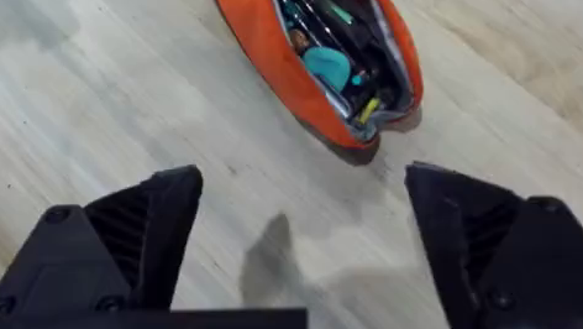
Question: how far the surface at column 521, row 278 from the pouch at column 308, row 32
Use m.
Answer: 0.282 meters

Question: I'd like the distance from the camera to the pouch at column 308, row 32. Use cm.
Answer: 35.3 centimeters

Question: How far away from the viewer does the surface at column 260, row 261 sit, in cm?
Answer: 36.4 centimeters

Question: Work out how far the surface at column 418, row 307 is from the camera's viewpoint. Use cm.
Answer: 34.5 centimeters

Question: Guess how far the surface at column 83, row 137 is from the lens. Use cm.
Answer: 39.8 centimeters

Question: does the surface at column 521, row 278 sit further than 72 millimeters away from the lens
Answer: yes

